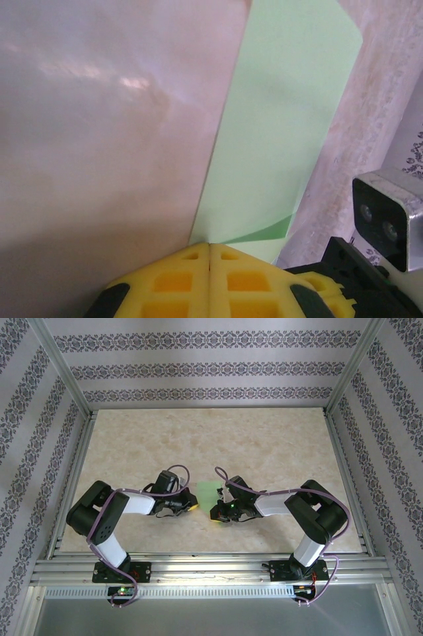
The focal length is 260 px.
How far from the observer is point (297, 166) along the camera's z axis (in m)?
0.14

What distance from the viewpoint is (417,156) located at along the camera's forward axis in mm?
559

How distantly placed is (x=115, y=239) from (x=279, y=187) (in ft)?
0.30

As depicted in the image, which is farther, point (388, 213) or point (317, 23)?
point (388, 213)

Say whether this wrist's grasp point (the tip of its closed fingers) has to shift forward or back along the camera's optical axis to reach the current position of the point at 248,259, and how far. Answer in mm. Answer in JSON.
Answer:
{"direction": "back", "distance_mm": 17}

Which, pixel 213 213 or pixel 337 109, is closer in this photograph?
pixel 213 213

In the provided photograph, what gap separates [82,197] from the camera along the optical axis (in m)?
0.05

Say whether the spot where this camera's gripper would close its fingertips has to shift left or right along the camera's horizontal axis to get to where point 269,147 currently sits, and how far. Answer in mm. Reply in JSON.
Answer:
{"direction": "right", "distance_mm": 25}

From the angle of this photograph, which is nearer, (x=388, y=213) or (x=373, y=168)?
(x=388, y=213)

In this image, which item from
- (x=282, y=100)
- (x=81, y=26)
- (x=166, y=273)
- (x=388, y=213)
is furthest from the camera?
(x=388, y=213)

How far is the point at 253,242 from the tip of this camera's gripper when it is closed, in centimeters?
3.9

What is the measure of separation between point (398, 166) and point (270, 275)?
0.66m

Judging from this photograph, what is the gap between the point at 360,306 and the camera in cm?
13.0

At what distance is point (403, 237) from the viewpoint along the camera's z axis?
122mm

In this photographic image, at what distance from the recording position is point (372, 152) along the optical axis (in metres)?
0.36

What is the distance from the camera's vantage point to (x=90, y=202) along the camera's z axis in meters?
0.05

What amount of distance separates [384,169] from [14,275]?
16.8 centimetres

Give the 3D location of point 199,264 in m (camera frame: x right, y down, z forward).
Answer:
(-0.002, 0.029, 0.074)

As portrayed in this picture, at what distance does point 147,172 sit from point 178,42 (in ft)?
0.10

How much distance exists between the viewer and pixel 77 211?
0.05m

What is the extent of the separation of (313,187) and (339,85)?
7.1cm

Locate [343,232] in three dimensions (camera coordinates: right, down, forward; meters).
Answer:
(0.226, 0.117, 0.428)

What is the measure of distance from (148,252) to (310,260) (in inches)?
9.96

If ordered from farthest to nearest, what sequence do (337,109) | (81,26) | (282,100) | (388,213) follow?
1. (337,109)
2. (388,213)
3. (282,100)
4. (81,26)

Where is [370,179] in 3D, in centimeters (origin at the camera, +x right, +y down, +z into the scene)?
(8.9, 1.0, 14.0)

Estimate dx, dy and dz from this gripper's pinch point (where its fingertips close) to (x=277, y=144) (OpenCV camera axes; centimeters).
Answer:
(2.9, -4.2, 1.8)

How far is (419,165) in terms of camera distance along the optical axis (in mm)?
560
